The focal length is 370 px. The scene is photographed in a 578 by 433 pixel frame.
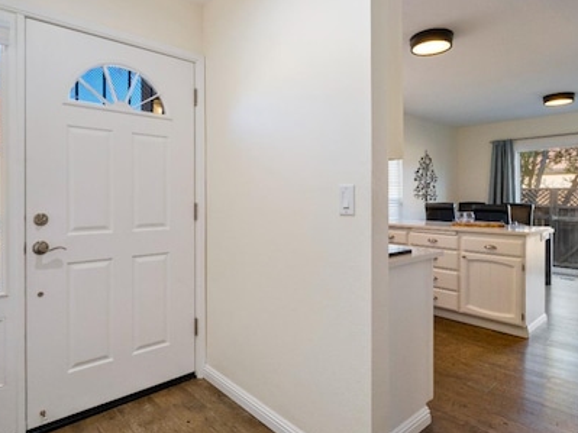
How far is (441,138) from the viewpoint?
21.3 feet

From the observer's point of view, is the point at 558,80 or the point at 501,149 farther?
the point at 501,149

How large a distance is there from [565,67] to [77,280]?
4.61 metres

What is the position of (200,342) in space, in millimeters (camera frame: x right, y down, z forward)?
(-583, 816, 2469)

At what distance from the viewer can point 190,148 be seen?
234cm

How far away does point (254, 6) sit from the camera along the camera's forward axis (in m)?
1.96

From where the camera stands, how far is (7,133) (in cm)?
172

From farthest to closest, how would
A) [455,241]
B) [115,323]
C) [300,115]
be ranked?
[455,241], [115,323], [300,115]

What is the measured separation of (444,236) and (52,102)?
3406 mm

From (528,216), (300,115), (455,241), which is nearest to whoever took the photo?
(300,115)

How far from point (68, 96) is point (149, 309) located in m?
1.28

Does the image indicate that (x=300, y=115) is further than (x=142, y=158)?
No

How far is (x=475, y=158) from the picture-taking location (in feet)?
21.6

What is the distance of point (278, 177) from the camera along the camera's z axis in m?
1.89

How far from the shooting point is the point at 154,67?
215 centimetres

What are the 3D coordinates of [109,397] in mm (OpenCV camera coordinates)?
(-1007, 1002, 2116)

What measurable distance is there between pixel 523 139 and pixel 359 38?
5813 mm

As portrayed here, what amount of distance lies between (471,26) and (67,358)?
11.3 feet

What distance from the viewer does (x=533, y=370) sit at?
105 inches

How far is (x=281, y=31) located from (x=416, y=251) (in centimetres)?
137

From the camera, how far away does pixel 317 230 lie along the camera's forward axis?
67.0 inches

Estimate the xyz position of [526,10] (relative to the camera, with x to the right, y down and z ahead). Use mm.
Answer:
(1641, -1431, 2486)

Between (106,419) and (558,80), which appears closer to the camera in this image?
(106,419)
